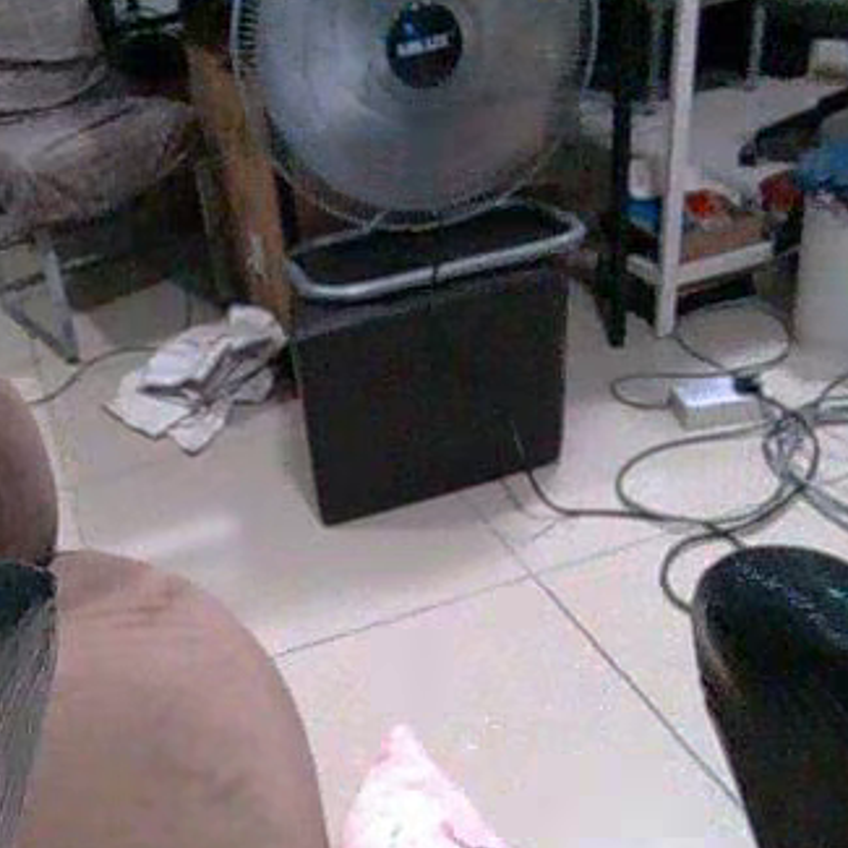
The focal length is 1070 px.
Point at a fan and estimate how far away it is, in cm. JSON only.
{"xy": [418, 48], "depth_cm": 122.0}
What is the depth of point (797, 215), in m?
1.66
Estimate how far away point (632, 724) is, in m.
1.11
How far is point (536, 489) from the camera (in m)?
1.47
